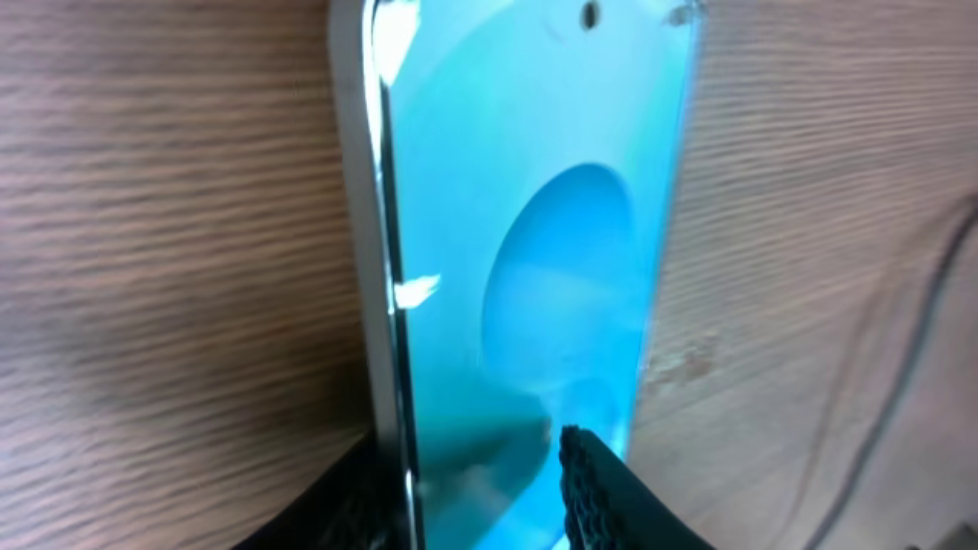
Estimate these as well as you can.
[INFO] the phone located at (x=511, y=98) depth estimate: 6.9 centimetres
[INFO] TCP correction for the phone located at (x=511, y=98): Right by 0.4 centimetres and up by 6.4 centimetres
